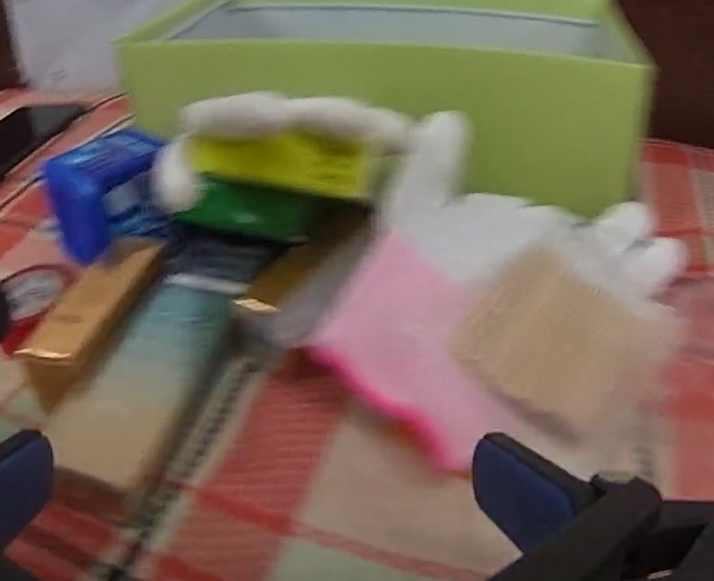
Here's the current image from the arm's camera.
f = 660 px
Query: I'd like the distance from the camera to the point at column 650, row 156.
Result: 0.398 m
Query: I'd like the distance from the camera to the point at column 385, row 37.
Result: 0.445 m
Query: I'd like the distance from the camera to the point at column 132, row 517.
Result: 0.192 m
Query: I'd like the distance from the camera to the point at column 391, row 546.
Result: 0.191 m
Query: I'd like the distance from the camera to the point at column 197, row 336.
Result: 0.235 m
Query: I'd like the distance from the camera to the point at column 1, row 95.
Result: 0.553 m
